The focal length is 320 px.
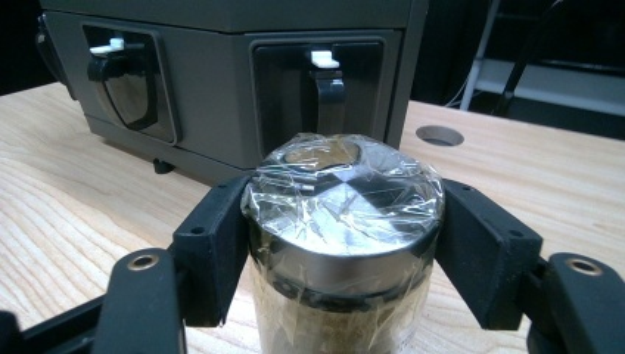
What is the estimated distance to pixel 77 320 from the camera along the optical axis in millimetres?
62

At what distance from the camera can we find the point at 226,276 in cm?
7.8

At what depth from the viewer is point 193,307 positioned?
0.07 metres

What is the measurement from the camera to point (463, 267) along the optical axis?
0.08 metres

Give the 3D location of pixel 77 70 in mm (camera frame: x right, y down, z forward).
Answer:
(-210, -96, 284)

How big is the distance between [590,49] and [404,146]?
1.86 meters

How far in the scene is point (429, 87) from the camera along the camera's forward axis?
7.234 ft

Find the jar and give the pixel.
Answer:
(342,192)

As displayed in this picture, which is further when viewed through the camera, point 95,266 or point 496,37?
point 496,37

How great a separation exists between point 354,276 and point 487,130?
37.2 centimetres

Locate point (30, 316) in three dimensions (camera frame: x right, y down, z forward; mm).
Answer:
(-171, 85, 194)

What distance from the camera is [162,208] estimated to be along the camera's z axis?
276 millimetres

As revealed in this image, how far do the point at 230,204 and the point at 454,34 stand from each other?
2.31m

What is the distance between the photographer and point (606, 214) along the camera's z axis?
0.25 metres

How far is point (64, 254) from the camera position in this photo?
0.770 feet

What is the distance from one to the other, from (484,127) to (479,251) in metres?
0.36

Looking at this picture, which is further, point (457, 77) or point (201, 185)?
point (457, 77)

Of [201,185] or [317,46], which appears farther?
[201,185]

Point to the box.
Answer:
(243, 67)
